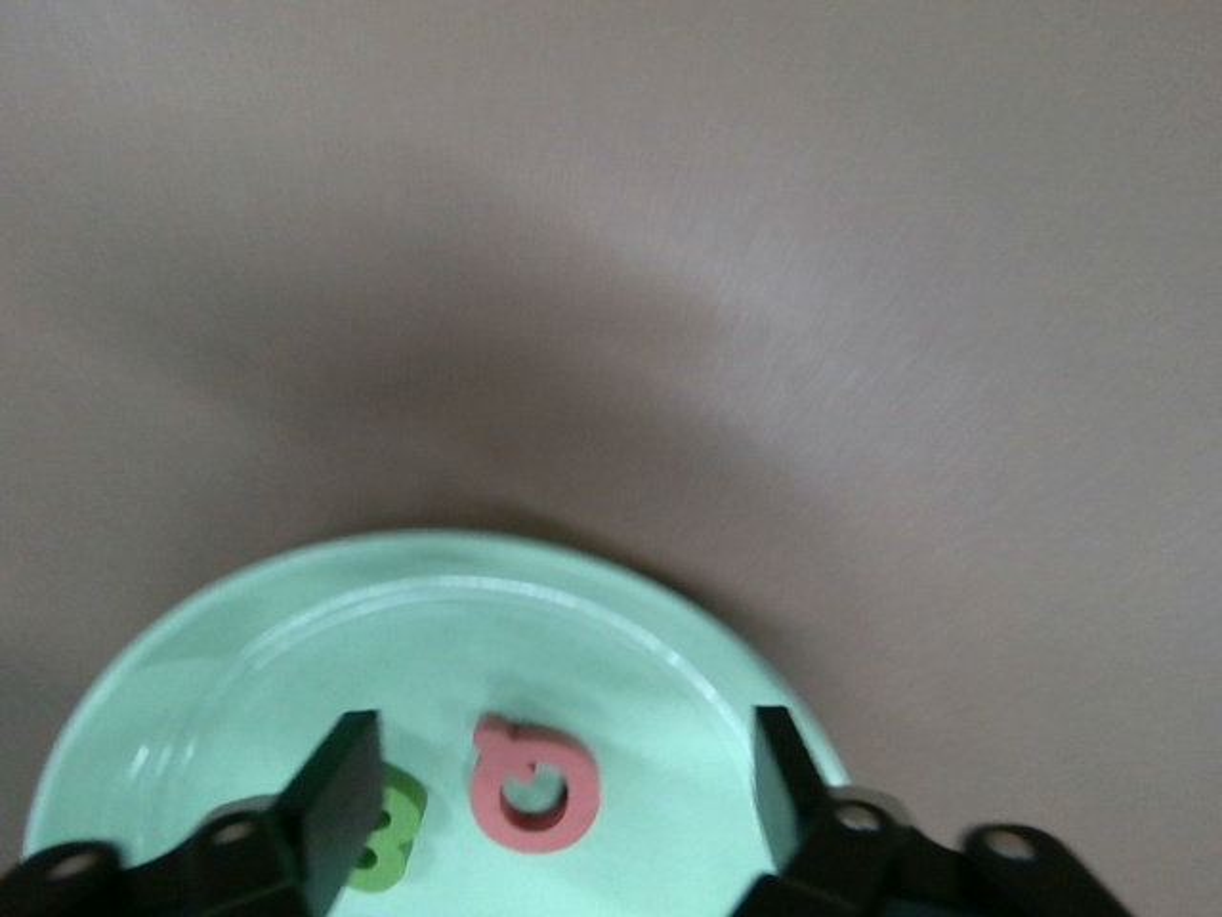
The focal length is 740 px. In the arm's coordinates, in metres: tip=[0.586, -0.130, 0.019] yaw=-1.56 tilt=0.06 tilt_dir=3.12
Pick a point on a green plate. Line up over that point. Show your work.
Green plate: pixel (434, 629)
Spot straight below the gripper: (571, 689)
Error right in the image ≈ -0.033 m
Error up in the image ≈ 0.016 m
Image right, in the arm's axes = (cos(yaw), sin(yaw)) = (cos(-1.56), sin(-1.56)) = (0.011, -1.000)
Image up, in the arm's axes = (-sin(yaw), cos(yaw)) = (1.000, 0.011)
Move = error right · image right + error up · image up = -0.033 · (0.011, -1.000) + 0.016 · (1.000, 0.011) = (0.016, 0.033) m
New position = tip + move = (0.586, -0.130) + (0.016, 0.033) = (0.602, -0.097) m
Length of the move = √(0.016² + 0.033²) = 0.037 m
Lined up already (within 0.02 m)? 0.037 ≥ 0.02, so no
